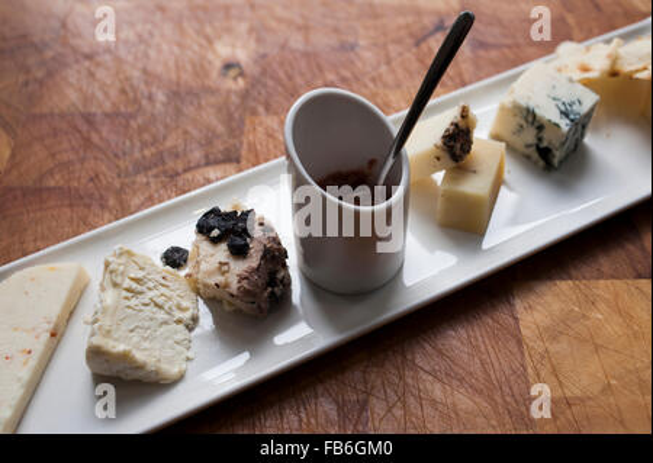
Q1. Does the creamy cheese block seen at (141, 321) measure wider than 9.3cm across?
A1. No.

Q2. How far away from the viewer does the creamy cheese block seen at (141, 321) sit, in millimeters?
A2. 346mm.

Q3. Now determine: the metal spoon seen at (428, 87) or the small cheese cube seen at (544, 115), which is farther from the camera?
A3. The small cheese cube.

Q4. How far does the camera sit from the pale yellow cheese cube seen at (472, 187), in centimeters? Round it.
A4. 38cm.

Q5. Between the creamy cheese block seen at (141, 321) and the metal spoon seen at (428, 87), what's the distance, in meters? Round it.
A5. 0.14m.

